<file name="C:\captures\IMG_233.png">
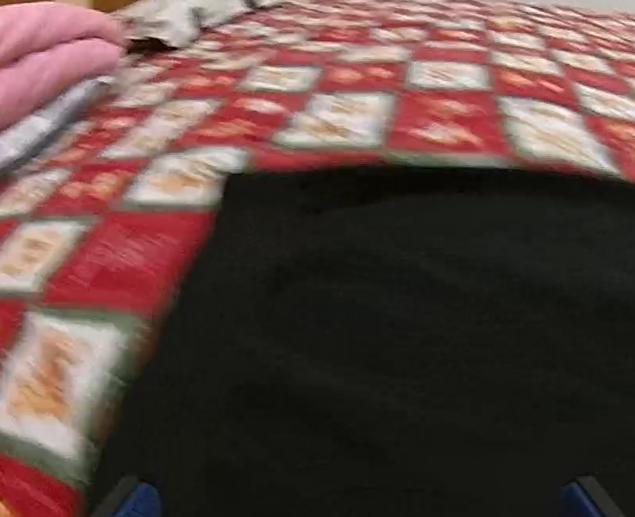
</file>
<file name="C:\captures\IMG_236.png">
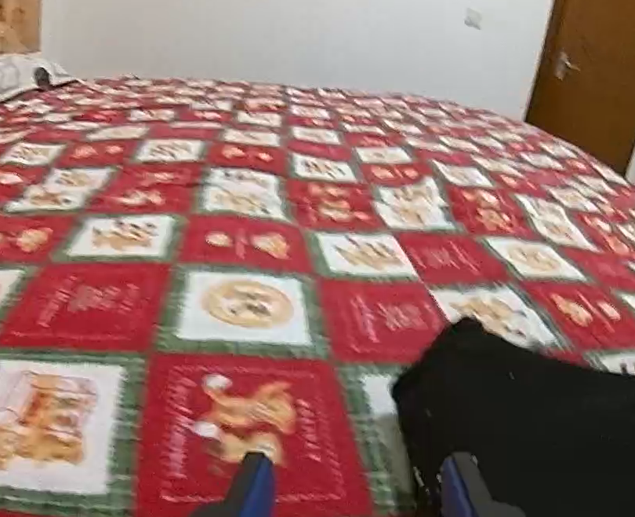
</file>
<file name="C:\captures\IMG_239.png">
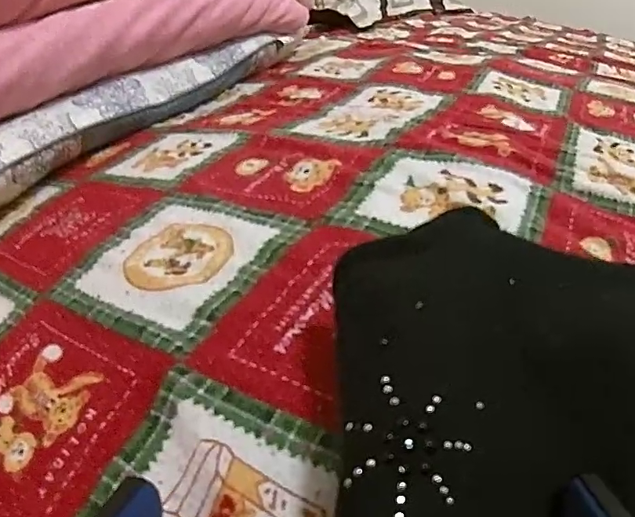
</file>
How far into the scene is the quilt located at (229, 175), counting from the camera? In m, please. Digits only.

0.278

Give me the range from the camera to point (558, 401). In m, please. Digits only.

0.100

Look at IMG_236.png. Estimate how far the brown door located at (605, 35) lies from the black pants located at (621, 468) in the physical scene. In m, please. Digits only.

2.948

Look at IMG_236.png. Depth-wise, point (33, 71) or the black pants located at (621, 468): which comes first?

black pants located at (621, 468)

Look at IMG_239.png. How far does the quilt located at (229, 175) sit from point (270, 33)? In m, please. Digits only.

0.336

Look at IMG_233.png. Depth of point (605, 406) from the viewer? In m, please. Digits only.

0.153

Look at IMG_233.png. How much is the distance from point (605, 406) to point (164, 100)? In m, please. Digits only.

0.571

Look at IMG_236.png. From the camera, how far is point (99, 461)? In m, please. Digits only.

0.172

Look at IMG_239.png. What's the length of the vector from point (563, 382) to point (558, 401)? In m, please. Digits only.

0.005

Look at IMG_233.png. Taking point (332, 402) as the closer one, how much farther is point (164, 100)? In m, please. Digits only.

0.397

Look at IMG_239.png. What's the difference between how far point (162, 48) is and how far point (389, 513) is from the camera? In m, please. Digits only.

0.326

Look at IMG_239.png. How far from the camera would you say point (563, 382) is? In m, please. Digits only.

0.103

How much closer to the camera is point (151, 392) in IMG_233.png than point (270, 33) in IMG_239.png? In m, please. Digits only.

0.345

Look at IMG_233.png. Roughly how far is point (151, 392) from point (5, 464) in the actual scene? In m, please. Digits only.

0.094

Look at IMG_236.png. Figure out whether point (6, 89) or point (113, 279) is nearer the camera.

point (113, 279)

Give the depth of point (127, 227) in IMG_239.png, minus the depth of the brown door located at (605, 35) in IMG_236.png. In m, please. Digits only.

-1.988

